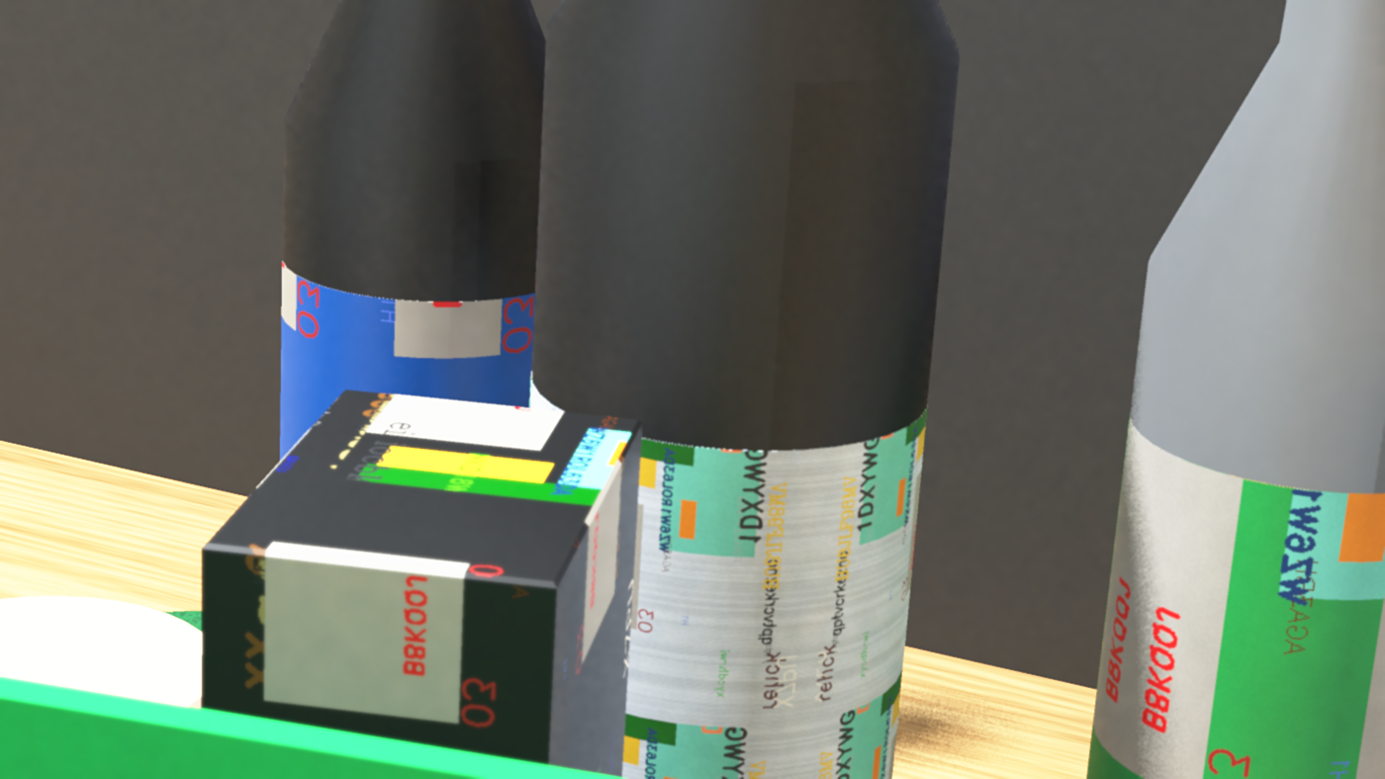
Along the camera's viewing axis, the spot at pixel x=1241, y=777 is 56 centimetres out.
Ranking the spot at pixel x=386, y=23 and the spot at pixel x=312, y=580 by depth, the farther comes out as the spot at pixel x=386, y=23.
The distance from the spot at pixel x=1243, y=574 to the spot at pixel x=152, y=68 is 48 centimetres.
In this image, the depth of the spot at pixel x=152, y=68 is roughly 88 centimetres.
In this image, the depth of the spot at pixel x=946, y=304 is roughly 79 centimetres.
From where the picture was taken, the spot at pixel x=1243, y=574 is about 55 centimetres away.
The depth at the spot at pixel x=490, y=197 is 63 centimetres.
